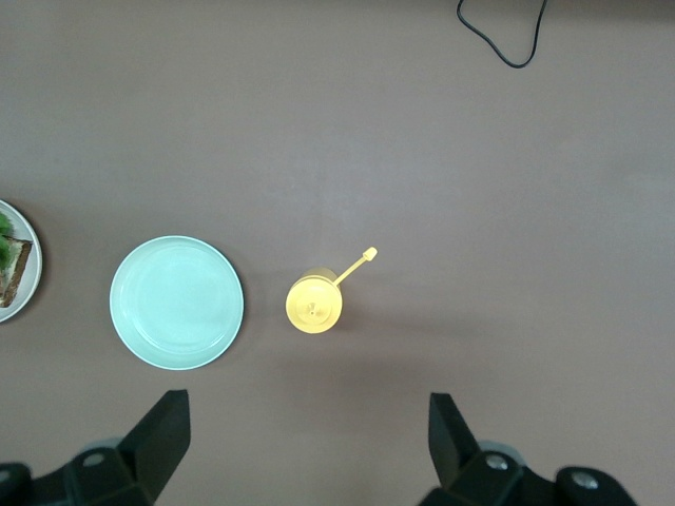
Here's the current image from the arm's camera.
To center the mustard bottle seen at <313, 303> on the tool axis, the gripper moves 0.015 m left and 0.024 m down.
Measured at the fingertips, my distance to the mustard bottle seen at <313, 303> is 0.278 m.
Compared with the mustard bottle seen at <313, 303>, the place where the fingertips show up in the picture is lower.
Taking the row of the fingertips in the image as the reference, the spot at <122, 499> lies below it.
